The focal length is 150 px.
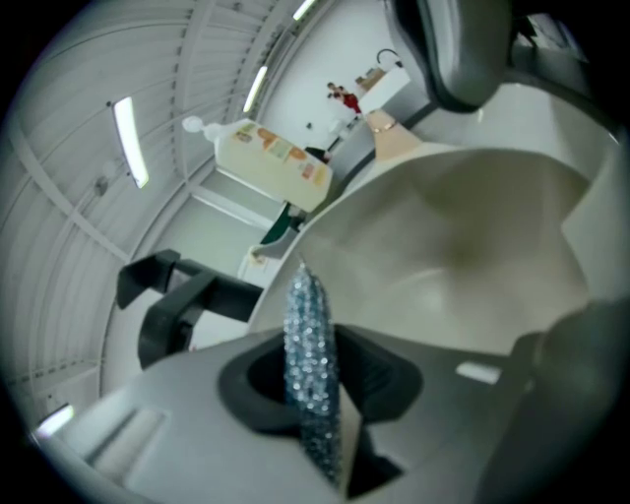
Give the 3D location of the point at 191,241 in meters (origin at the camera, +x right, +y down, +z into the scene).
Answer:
(-2.337, -0.197, 2.284)

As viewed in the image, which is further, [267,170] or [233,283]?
[267,170]

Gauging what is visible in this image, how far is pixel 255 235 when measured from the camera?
3.035 meters

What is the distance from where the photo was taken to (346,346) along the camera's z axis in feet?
0.269

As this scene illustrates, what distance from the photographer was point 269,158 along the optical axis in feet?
0.718

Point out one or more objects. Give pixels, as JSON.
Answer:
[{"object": "scrubber", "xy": [310, 354]}]

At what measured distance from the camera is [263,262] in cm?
118.7

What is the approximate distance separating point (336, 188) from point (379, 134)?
123 millimetres

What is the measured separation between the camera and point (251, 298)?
0.157 metres

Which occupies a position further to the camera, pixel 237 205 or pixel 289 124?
pixel 289 124

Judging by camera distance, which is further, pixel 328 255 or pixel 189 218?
pixel 189 218

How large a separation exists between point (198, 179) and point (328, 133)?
3634mm

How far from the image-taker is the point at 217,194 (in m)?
2.742

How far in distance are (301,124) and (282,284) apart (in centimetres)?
501.1

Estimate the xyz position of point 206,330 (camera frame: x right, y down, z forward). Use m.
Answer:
(-1.761, 1.249, 1.881)

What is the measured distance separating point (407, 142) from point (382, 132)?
39mm

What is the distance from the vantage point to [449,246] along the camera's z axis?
120 mm

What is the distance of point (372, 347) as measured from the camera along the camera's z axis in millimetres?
66
